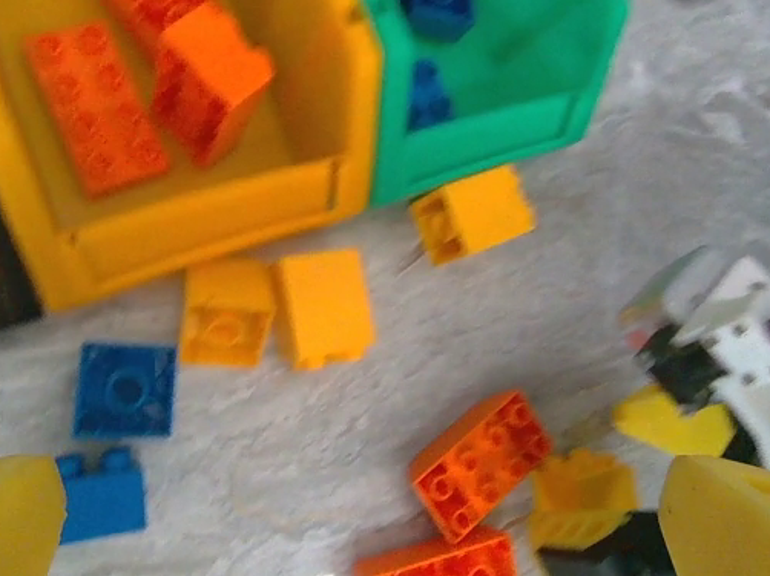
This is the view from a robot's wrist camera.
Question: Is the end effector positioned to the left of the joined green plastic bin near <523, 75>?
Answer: yes

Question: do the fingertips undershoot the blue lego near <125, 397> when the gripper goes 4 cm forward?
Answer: yes

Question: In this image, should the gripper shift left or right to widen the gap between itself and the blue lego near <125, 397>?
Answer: right

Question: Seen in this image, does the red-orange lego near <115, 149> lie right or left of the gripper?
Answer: left

